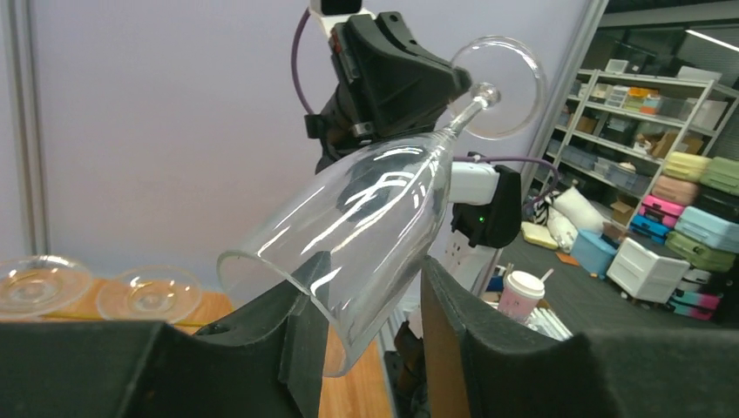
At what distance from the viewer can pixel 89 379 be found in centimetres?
3.1

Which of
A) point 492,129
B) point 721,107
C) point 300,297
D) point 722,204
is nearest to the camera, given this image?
point 300,297

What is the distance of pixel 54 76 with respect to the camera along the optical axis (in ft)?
2.23

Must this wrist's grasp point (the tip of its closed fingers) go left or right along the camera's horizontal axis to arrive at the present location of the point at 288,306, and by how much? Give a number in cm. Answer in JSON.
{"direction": "left", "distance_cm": 2.0}

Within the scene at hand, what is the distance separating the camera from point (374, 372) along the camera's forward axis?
734 millimetres

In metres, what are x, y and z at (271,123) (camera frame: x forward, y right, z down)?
(0.774, -0.216, -0.185)

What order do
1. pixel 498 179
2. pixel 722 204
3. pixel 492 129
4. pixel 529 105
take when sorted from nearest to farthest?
pixel 529 105 → pixel 492 129 → pixel 498 179 → pixel 722 204

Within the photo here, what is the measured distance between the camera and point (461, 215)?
0.58 metres

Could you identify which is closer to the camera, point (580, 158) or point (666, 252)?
point (666, 252)

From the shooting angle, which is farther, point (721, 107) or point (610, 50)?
point (610, 50)

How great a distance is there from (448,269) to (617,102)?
4829 mm

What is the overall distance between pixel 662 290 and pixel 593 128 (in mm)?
2209

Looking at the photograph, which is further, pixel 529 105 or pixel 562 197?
pixel 562 197

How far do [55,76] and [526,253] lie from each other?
384.0 cm

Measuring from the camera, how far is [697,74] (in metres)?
3.70

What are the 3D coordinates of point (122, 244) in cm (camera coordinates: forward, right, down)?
(82.8, -56.4, 7.0)

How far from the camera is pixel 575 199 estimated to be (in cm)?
428.3

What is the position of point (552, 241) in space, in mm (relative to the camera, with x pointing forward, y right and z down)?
(4135, 1941, 318)

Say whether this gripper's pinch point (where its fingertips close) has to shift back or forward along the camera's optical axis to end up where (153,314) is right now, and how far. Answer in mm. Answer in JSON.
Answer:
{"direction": "forward", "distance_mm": 125}

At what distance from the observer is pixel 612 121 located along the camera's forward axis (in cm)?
443.7

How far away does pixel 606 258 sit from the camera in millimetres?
3647

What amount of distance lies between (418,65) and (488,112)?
6.1 cm

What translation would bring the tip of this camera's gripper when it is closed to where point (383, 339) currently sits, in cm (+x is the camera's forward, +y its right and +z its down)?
(68.0, 1.8, 26.0)

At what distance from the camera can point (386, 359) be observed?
30.04 inches

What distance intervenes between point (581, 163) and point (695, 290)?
186.1cm

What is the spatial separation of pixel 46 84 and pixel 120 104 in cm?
12.2

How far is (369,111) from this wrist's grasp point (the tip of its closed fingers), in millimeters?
198
